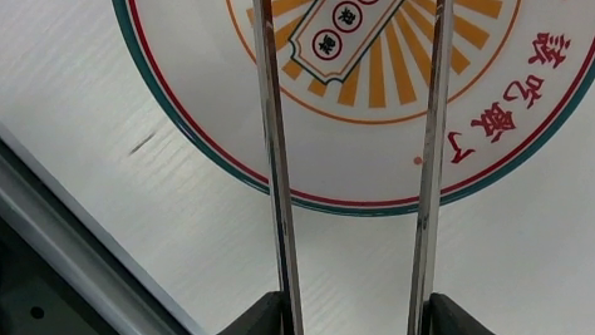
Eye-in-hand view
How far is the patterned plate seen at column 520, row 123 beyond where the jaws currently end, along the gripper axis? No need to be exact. 3 inches
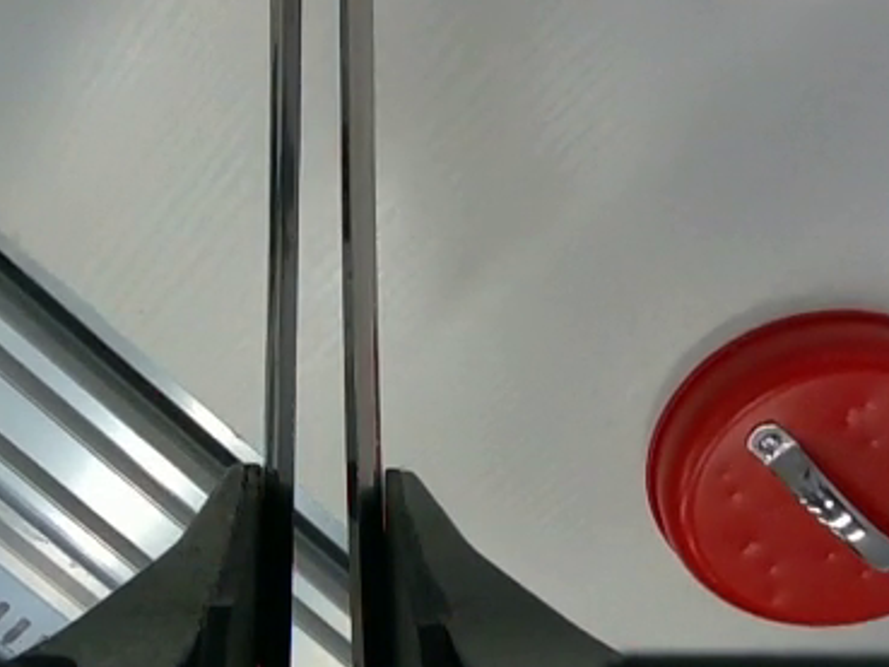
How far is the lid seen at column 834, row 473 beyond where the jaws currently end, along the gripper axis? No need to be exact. 3 inches
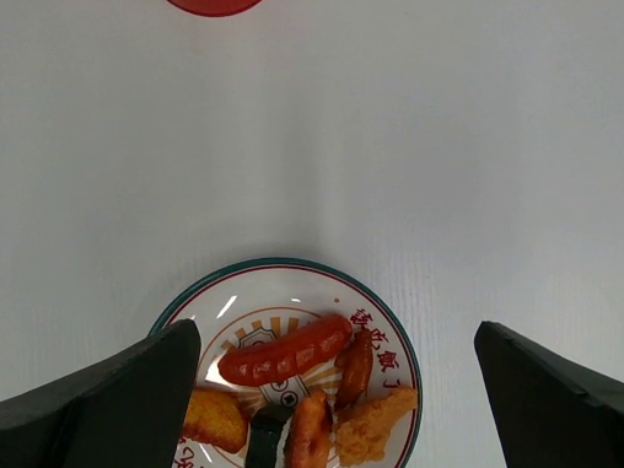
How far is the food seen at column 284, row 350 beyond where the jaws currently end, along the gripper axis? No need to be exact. 3 inches
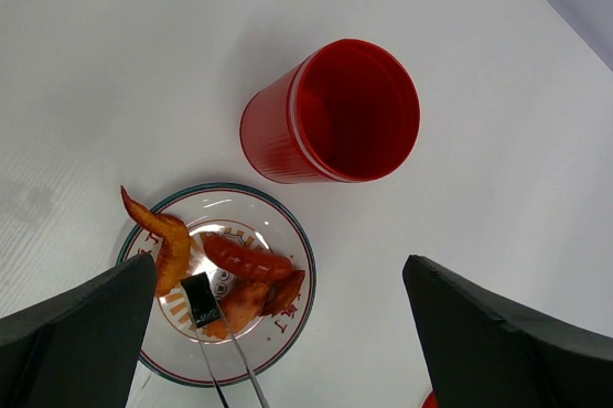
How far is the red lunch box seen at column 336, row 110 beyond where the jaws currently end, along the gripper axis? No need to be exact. 11 inches
